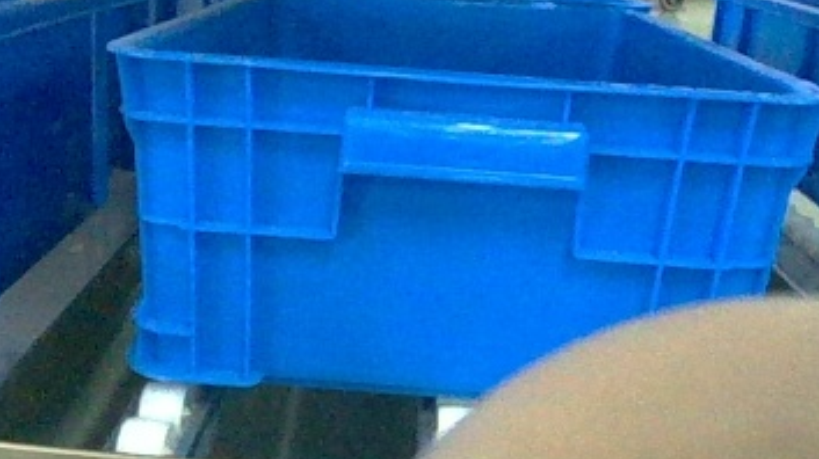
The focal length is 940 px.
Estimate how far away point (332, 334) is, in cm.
46.0
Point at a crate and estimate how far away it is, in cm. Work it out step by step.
Location: (400, 200)
Opposite edges: (140, 179), (782, 213)
Apparent span = √((782 − 140)² + (213 − 179)²) = 643 px
True span ≈ 29.4 cm
Distance = focal length × true span ÷ apparent span = 940 × 29.4 ÷ 643 = 43.0 cm
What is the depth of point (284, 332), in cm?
45.9
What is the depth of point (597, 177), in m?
0.417
